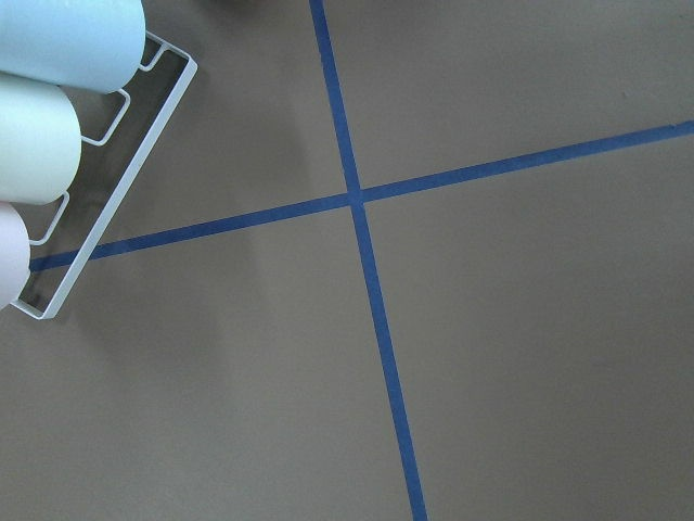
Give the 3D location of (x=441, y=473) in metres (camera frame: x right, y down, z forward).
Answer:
(0.070, 0.156, 0.374)

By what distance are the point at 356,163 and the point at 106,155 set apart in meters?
0.198

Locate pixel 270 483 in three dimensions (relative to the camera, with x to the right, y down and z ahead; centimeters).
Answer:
(-5.8, 16.7, 38.3)

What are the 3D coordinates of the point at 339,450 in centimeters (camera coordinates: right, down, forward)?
(-0.6, 14.1, 38.0)

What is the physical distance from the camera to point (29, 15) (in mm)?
253

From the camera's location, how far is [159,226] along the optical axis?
39.8cm

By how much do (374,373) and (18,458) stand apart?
290mm

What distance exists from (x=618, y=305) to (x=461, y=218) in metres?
0.131

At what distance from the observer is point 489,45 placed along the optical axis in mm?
386

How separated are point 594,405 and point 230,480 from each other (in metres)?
0.278

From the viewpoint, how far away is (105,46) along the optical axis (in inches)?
11.41

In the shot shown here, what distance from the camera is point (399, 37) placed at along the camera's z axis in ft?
1.285

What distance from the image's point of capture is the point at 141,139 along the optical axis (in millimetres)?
400

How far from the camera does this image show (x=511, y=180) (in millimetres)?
380

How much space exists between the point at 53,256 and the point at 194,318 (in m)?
0.125

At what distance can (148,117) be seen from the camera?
0.400 meters

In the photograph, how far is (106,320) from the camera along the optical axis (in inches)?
15.64

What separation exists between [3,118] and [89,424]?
240mm
